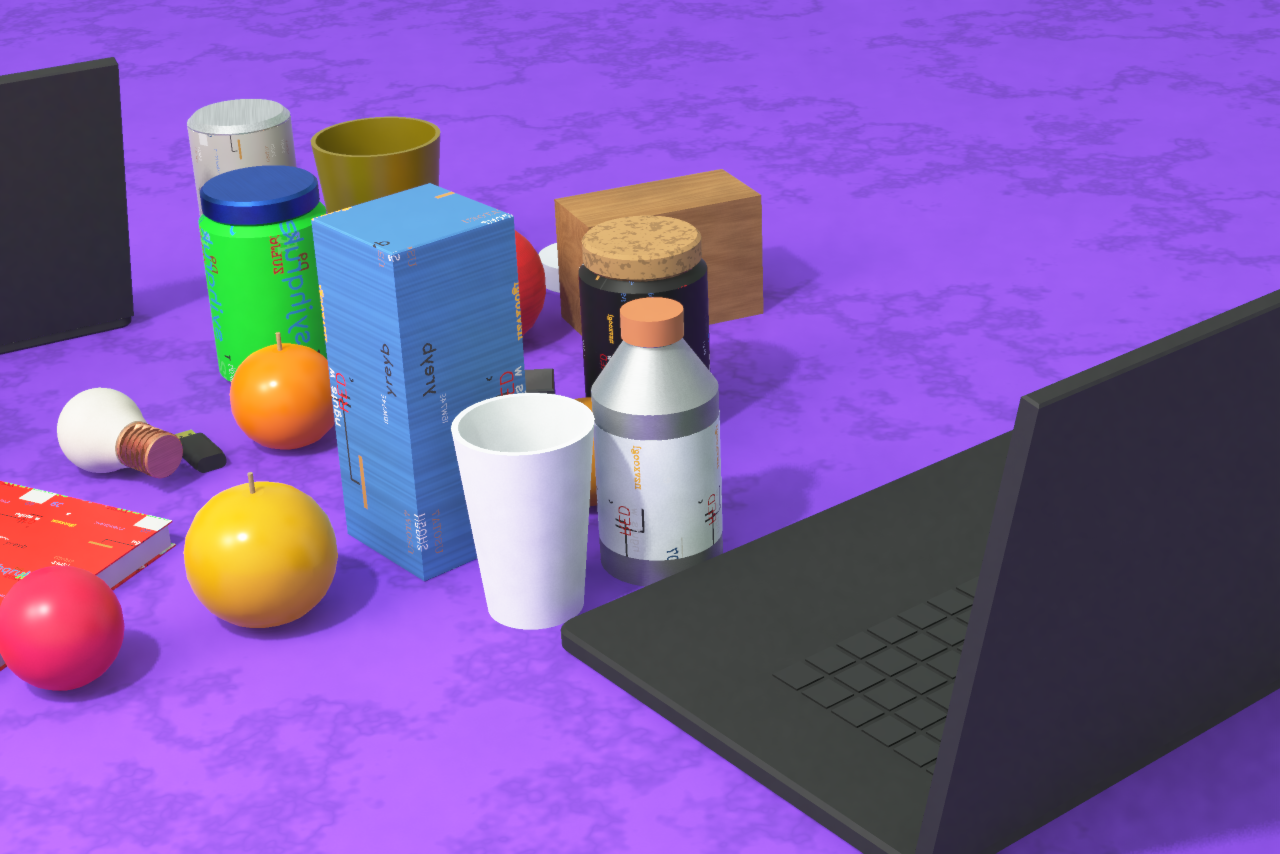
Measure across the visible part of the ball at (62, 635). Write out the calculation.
Physical span: about 5.6 cm
Edges: (62, 565), (62, 690)
Span in pixels = 690 - 565 = 125 px
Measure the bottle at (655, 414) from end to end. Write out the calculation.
Physical span: about 13.6 cm
Edges: (650, 297), (664, 577)
Span in pixels = sqrt((664 - 650)^2 + (577 - 297)^2) = 280 px
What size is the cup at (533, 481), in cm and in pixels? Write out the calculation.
Physical span: about 11.1 cm
Edges: (516, 394), (562, 623)
Span in pixels = sqrt((562 - 516)^2 + (623 - 394)^2) = 234 px
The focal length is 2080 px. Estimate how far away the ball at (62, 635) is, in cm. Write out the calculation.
Depth = focal length * physical span / span in pixels = 2080 * 5.6 / 125 = 93.2 cm
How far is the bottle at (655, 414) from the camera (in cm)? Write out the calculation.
Depth = focal length * physical span / span in pixels = 2080 * 13.6 / 280 = 101.0 cm
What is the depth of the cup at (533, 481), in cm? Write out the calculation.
Depth = focal length * physical span / span in pixels = 2080 * 11.1 / 234 = 98.7 cm
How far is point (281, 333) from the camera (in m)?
1.219
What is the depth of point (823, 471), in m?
1.119
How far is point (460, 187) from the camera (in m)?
1.562
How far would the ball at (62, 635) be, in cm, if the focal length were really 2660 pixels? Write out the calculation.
Depth = focal length * physical span / span in pixels = 2660 * 5.6 / 125 = 119.2 cm
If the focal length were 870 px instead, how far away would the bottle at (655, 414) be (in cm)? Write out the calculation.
Depth = focal length * physical span / span in pixels = 870 * 13.6 / 280 = 42.3 cm
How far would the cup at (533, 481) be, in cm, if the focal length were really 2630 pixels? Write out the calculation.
Depth = focal length * physical span / span in pixels = 2630 * 11.1 / 234 = 124.8 cm
